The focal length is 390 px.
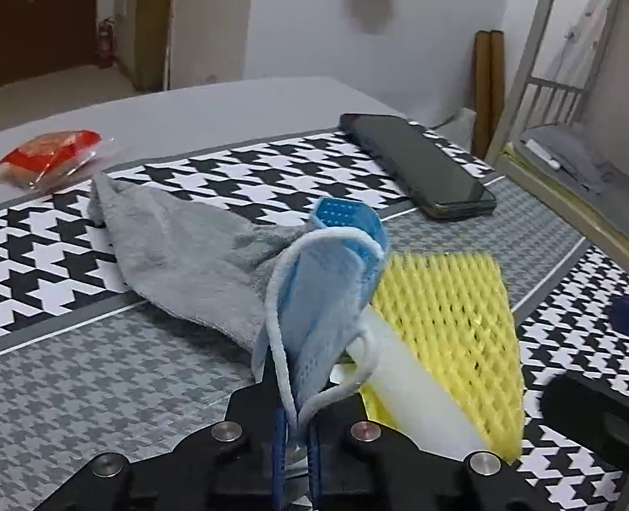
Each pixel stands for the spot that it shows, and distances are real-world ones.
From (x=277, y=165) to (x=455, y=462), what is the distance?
25.8 centimetres

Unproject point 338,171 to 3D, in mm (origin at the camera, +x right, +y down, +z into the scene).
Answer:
(19, -67, 304)

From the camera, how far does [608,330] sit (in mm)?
217

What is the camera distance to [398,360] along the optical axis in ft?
0.453

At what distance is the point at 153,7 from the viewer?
2.002 m

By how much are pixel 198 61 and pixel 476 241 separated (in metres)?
1.596

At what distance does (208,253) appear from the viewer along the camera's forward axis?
19.3 cm

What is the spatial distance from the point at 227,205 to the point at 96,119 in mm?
198

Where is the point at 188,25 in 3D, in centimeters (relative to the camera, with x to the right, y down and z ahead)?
(-55.6, -104.5, 146.0)

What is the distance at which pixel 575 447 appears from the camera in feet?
0.484

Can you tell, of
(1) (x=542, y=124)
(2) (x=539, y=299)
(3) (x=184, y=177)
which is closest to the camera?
(2) (x=539, y=299)

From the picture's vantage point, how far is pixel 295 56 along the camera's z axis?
1270mm

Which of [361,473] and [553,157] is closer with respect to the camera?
[361,473]

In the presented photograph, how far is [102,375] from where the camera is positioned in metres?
0.142

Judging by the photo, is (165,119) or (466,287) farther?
(165,119)

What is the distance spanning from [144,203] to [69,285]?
0.208ft

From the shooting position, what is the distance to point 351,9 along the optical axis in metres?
1.256

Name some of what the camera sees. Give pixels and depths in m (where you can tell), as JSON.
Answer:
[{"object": "yellow foam net sleeve", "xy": [454, 328]}, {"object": "grey cloth", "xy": [191, 252], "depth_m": 0.192}, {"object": "light blue face mask", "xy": [316, 315], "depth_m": 0.085}, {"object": "red snack packet", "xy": [49, 155], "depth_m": 0.219}]
